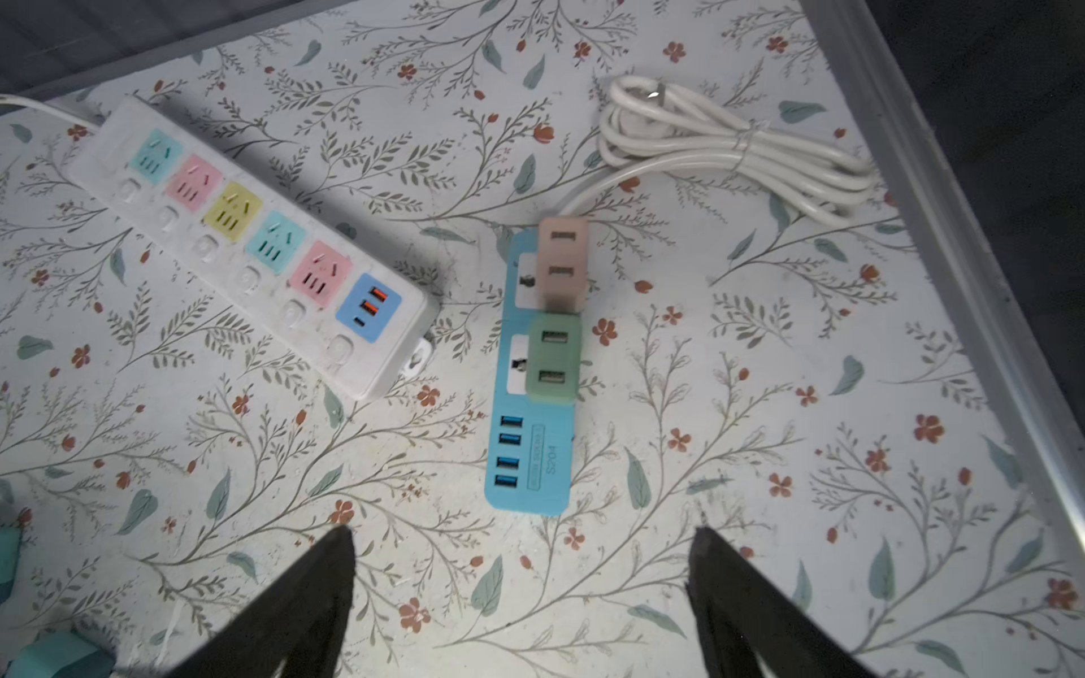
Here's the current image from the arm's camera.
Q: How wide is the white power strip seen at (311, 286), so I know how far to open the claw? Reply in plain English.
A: That'd be about 7.5 cm.
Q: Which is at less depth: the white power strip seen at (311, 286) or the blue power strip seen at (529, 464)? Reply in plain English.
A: The blue power strip is the nearer one.
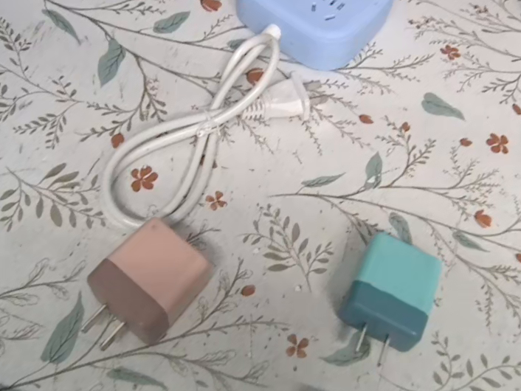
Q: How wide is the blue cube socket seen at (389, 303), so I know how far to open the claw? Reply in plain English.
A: That'd be about 4.1 cm.
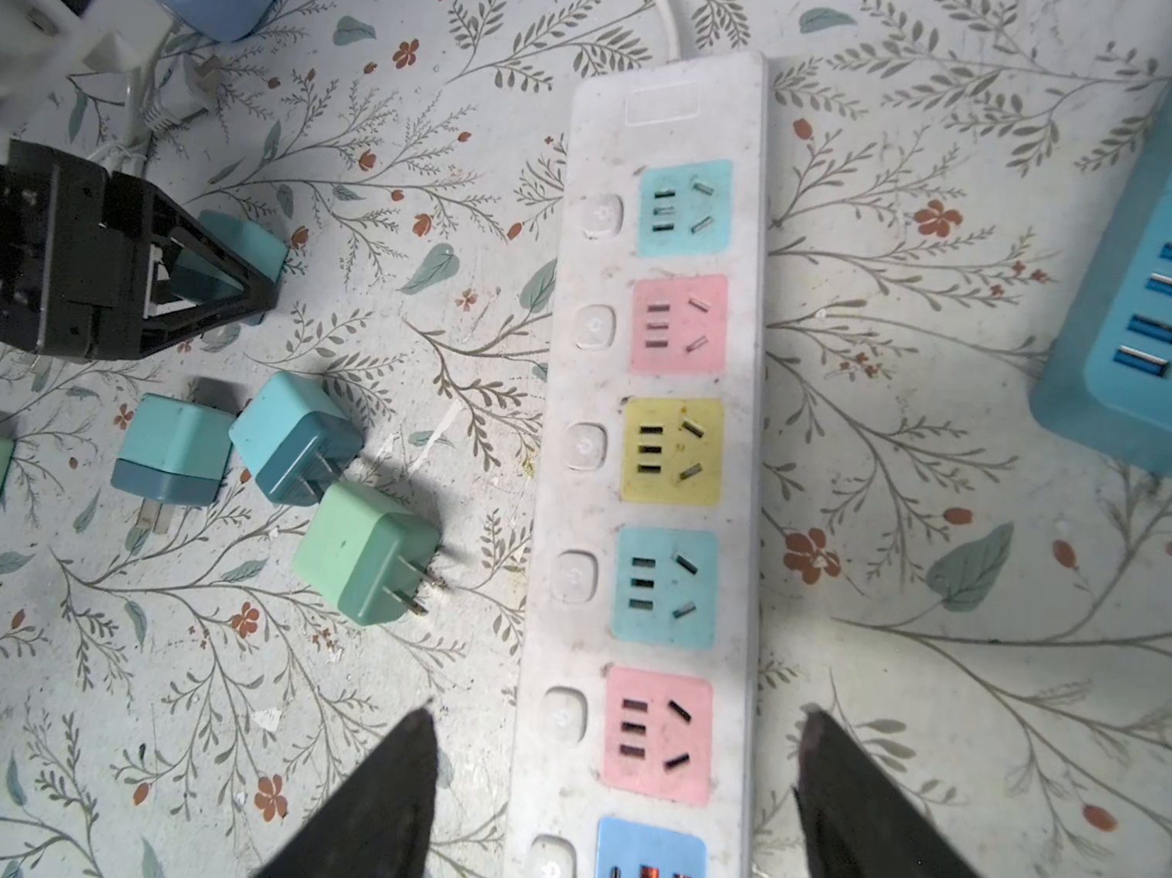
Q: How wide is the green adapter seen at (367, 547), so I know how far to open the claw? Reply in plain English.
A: That'd be about 5.1 cm.
